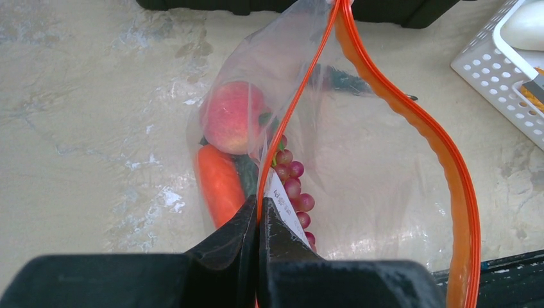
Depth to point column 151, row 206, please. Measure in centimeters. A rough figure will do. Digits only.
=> 33
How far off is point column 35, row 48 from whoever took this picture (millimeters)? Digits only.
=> 343
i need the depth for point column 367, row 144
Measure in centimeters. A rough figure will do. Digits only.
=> 35
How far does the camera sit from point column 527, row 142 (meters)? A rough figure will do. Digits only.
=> 0.36
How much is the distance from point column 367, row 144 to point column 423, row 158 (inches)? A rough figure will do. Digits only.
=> 3
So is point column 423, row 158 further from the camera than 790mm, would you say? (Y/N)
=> N
